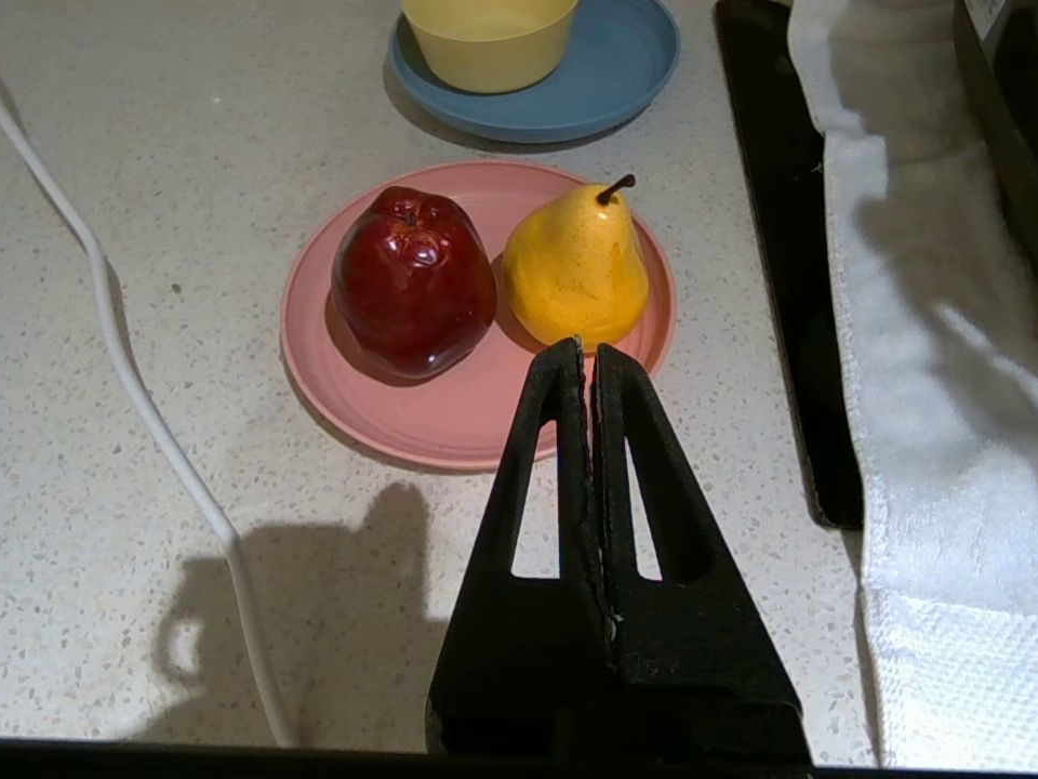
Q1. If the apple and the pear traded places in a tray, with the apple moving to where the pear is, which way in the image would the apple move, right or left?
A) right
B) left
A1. A) right

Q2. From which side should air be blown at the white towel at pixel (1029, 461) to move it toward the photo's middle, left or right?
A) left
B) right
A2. B) right

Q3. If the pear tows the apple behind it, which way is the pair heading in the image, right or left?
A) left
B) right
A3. B) right

